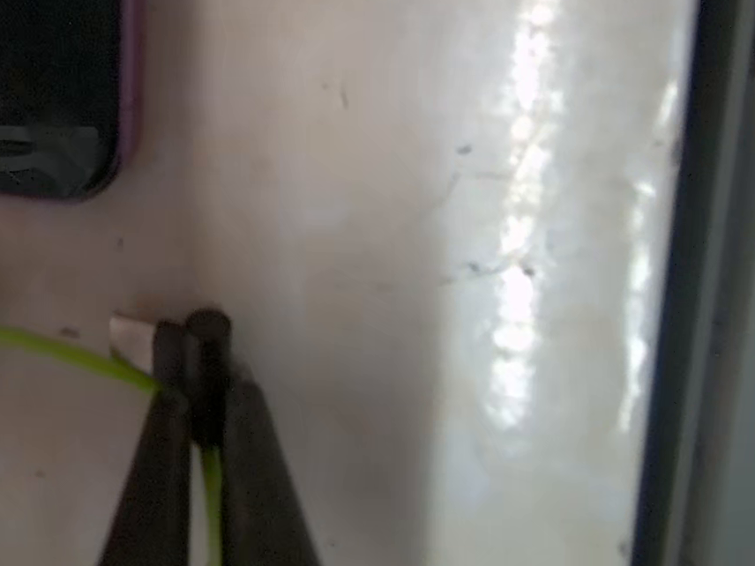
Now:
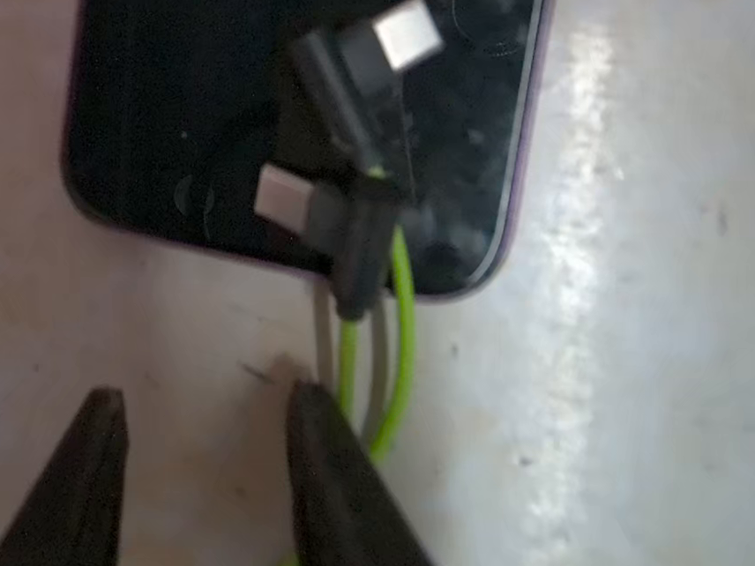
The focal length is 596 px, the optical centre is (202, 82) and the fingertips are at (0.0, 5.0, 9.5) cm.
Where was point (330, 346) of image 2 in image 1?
[13, 252]
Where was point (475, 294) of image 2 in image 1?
[120, 190]
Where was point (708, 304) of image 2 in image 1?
[333, 179]
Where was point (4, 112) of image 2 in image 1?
out of view
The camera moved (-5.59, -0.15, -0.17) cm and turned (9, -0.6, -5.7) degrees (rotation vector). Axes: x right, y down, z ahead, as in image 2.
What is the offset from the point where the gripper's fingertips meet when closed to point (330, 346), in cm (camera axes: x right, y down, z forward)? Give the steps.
Same point in image 1: (13, 252)
Lens distortion: small
Corrected for the turn = (13, 252) rotated by (-9, 0.6, 5.7) degrees = (-12, 337)
Parallax in x = -12 - 330 = -342 px
Pixels from centre = -12 - 202 = -214 px
Depth = (focal length · move right - pixels from centre · move ahead) / parallax = (596 · (-5.59) - (-214) · (-0.17)) / (-342) = (-3331.64 - 36.38) / (-342) = -3368.02 / (-342) = 9.8 cm
Right of the camera ≈ 2.1 cm
Down from the camera ≈ 4.1 cm
Offset = (right, down, depth) - fingertips = (2.1, 4.1, 9.8) - (0.0, 5.0, 9.5) = (2.1, -0.9, 0.3) cm
Between the fingers? maybe
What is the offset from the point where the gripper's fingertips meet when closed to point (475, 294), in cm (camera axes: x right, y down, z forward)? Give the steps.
Same point in image 1: (120, 190)
Lens distortion: small
Corrected for the turn = (120, 190) rotated by (-9, 0.6, 5.7) degrees = (108, 281)
Parallax in x = 108 - 475 = -367 px
Pixels from centre = 108 - 202 = -94 px
Depth = (focal length · move right - pixels from centre · move ahead) / parallax = (596 · (-5.59) - (-94) · (-0.17)) / (-367) = (-3331.64 - 15.98) / (-367) = -3347.62 / (-367) = 9.1 cm
Right of the camera ≈ 4.2 cm
Down from the camera ≈ 3.0 cm
Offset = (right, down, depth) - fingertips = (4.2, 3.0, 9.1) - (0.0, 5.0, 9.5) = (4.2, -2.0, -0.4) cm
Between the fingers? no
